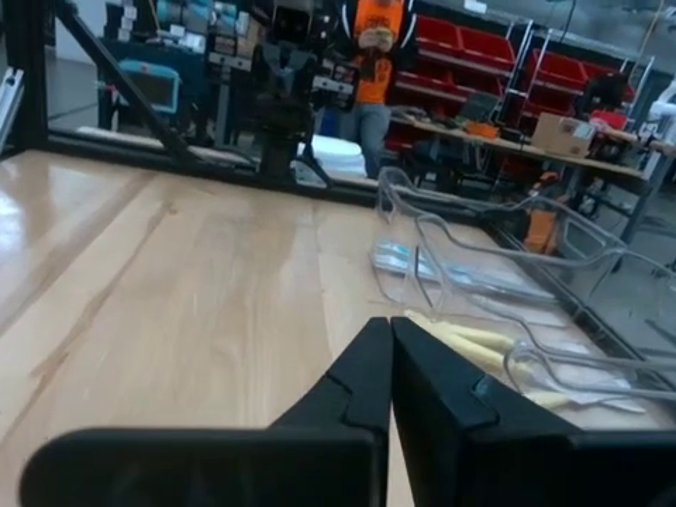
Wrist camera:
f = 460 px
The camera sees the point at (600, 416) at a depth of 14 in.
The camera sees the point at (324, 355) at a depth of 14 in.
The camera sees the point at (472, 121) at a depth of 127 in.
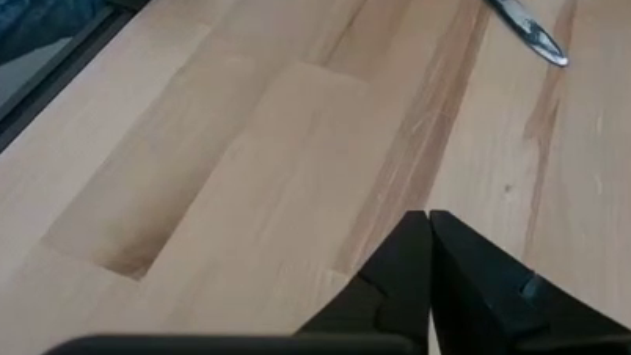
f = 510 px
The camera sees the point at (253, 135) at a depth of 9 in.
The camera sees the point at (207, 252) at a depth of 8 in.
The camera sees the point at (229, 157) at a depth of 9 in.
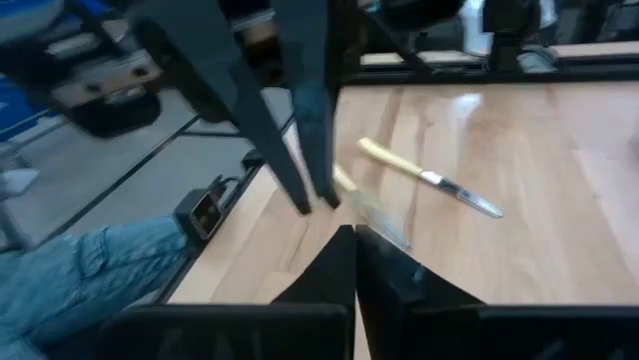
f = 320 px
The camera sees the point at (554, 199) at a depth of 14 in.
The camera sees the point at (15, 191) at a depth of 28 in.
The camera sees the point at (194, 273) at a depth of 14 in.
